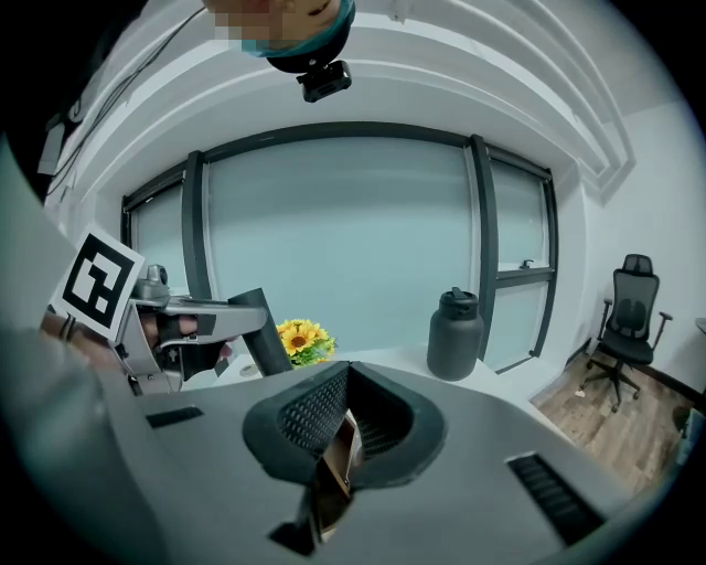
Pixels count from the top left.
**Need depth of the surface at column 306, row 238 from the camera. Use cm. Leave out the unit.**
81.5

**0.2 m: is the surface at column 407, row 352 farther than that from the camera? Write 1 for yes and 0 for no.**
1

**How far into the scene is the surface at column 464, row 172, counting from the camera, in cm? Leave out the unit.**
78.4

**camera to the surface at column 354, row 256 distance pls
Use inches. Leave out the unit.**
33.0

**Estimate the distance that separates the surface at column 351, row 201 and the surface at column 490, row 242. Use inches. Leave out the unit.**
31.3

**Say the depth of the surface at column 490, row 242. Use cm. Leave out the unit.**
75.7

